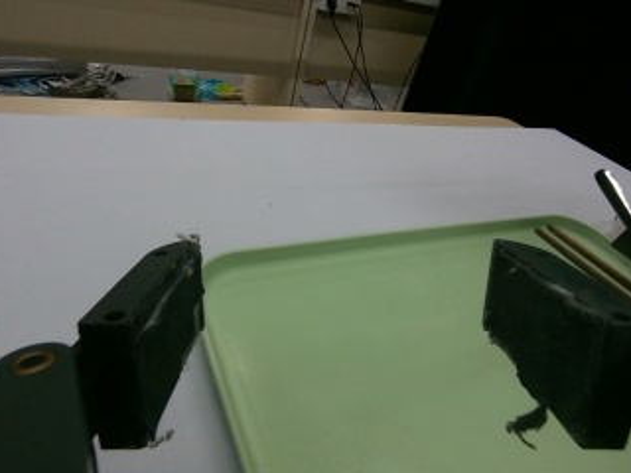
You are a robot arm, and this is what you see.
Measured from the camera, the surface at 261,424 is 0.195 m away.
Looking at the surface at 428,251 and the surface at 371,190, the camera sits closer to the surface at 428,251.
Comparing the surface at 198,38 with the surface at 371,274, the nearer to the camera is the surface at 371,274.
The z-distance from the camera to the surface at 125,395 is 0.069 m.
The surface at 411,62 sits 1.948 m from the camera.
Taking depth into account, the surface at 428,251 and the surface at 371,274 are 0.063 m apart.
